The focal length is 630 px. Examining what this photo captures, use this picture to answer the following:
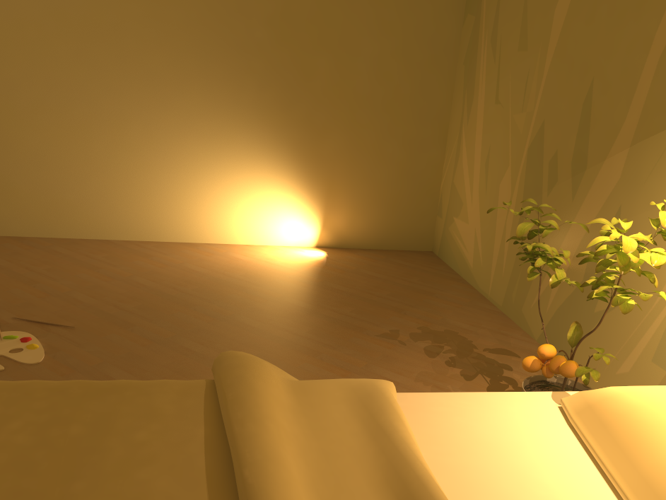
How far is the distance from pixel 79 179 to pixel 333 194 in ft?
5.60

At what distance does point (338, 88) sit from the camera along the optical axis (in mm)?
4244

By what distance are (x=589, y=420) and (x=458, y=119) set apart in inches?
119

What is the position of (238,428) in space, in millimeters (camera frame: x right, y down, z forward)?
(-195, 370, 1294)

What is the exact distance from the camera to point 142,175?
13.7 feet

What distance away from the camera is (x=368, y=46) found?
420cm

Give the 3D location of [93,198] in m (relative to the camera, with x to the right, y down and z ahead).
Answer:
(-1.60, -0.34, 4.16)

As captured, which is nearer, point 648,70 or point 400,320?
point 648,70

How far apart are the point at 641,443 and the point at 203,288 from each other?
100 inches

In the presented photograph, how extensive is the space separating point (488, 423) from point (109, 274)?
8.58 feet

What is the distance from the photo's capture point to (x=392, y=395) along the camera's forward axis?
61.2 inches

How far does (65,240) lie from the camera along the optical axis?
414 centimetres

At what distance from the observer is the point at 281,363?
2.68m

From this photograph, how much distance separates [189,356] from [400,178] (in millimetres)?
2341

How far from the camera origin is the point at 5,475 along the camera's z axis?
46.7 inches

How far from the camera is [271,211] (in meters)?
4.40

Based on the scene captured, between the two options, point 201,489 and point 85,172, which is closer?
point 201,489

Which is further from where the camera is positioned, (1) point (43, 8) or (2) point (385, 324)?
(1) point (43, 8)

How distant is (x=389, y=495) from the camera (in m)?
1.22

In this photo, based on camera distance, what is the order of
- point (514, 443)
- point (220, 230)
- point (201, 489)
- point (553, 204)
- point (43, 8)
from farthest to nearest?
1. point (220, 230)
2. point (43, 8)
3. point (553, 204)
4. point (514, 443)
5. point (201, 489)

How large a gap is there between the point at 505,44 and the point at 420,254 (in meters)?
1.59

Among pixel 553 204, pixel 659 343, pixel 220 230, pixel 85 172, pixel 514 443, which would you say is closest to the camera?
pixel 514 443

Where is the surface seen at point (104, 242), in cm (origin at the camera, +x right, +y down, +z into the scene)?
(-153, -5, 417)
